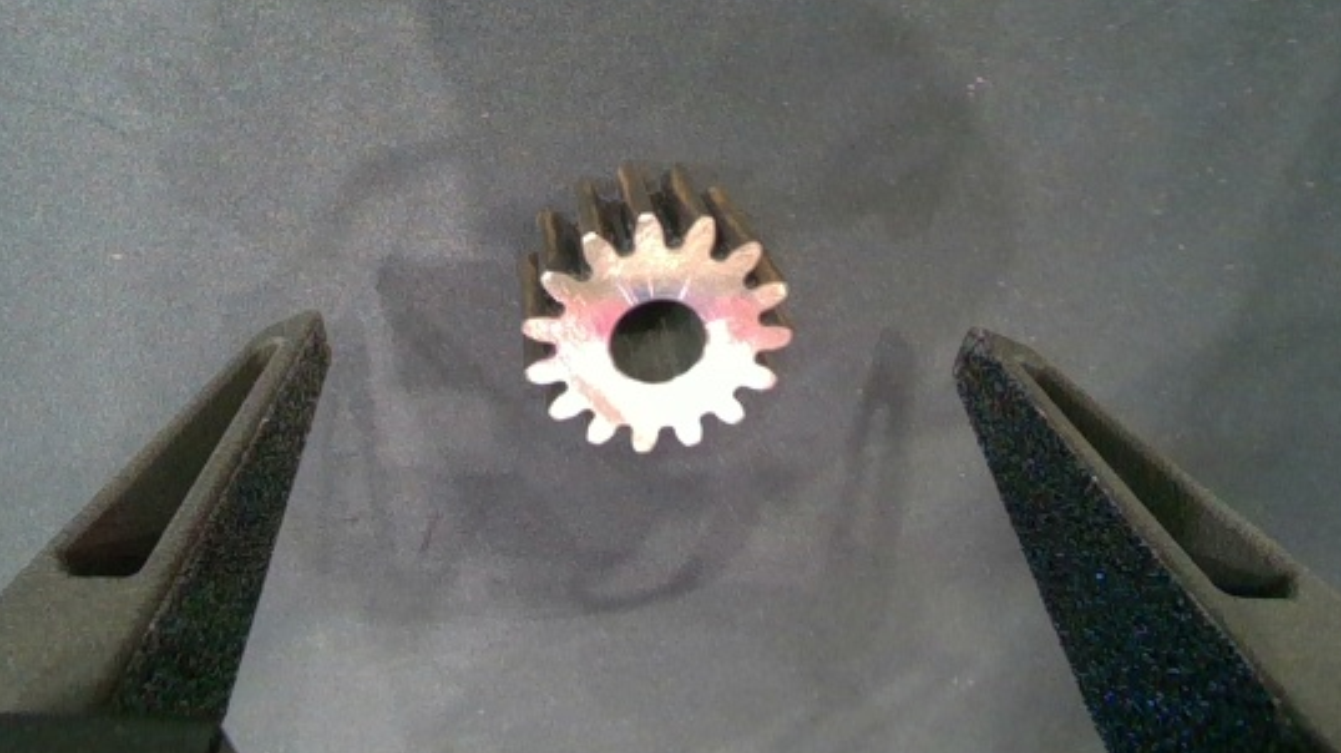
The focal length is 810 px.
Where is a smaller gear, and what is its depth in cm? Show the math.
Position in the image: (656, 287)
Edges: (539, 383), (750, 242)
Size in the image = √((750 − 539)² + (383 − 242)²) = 254 px
Real size ≈ 3.8 cm
Distance = focal length × real size ÷ size in the image = 810 × 3.8 ÷ 254 = 12.1 cm
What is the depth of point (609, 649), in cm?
19.8
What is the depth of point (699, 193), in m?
0.14
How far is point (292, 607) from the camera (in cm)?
18.3
